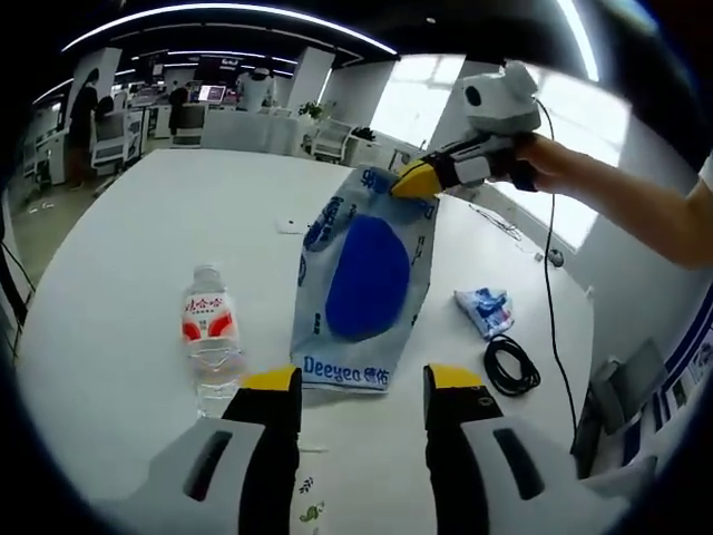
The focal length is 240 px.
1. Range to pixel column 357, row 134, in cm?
314.0 cm
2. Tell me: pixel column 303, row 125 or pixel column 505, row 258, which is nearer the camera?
pixel column 505, row 258
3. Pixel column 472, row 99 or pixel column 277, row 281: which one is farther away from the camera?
pixel column 277, row 281
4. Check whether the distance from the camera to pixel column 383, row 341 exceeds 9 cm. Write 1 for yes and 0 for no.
1
